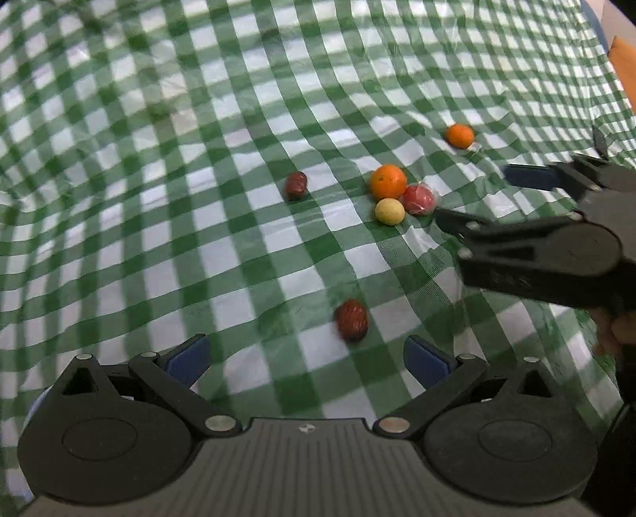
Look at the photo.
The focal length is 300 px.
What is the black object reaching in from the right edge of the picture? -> It is a black mechanical gripper with two jaws.
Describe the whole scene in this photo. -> Several small, rounded, fruit-like items in orange, yellow, red and dark red lie scattered on a checked cloth. One black gripper fills the bottom of the view, and another reaches in from the right with part of a hand beside it.
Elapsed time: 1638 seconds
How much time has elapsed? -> 1638 seconds have elapsed.
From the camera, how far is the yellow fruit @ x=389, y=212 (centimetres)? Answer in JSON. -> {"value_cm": 26.6}
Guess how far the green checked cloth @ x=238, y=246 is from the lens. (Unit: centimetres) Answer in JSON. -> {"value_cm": 27.0}
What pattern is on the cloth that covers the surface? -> The cloth has a green and white checked pattern.
